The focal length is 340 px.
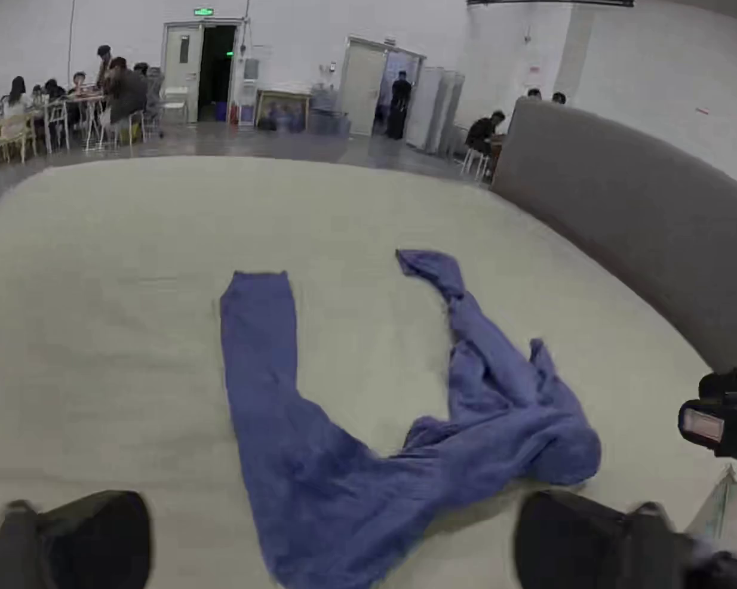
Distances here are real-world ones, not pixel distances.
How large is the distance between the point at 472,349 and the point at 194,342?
33.0cm

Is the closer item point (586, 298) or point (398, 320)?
point (398, 320)

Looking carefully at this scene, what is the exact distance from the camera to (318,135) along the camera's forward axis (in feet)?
19.14

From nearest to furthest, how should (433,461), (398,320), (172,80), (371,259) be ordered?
(433,461) → (398,320) → (371,259) → (172,80)

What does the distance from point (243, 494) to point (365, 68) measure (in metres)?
7.62

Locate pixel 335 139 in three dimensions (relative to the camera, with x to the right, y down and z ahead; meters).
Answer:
(-0.528, -2.800, 5.750)

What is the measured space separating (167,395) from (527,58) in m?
9.49

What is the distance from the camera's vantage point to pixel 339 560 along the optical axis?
0.621ft

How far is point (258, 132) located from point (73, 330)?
584.5 centimetres

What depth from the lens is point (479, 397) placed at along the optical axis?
1.141 ft

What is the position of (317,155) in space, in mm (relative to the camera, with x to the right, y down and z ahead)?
(-626, -1825, 4186)

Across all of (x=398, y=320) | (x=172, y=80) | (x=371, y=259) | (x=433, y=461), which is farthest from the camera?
(x=172, y=80)

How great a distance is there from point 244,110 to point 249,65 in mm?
884

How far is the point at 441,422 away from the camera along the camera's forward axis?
1.000 feet

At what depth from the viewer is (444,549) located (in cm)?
22.0

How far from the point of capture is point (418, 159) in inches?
223.74

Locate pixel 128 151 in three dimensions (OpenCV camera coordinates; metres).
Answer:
(-2.816, -1.830, 3.214)

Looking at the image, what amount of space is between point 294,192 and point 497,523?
33.48 inches

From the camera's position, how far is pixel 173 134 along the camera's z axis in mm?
4297

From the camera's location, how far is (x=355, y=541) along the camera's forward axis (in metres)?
0.20

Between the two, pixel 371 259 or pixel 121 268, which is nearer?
pixel 121 268

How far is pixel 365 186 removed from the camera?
1072mm

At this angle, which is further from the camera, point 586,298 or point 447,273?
point 586,298
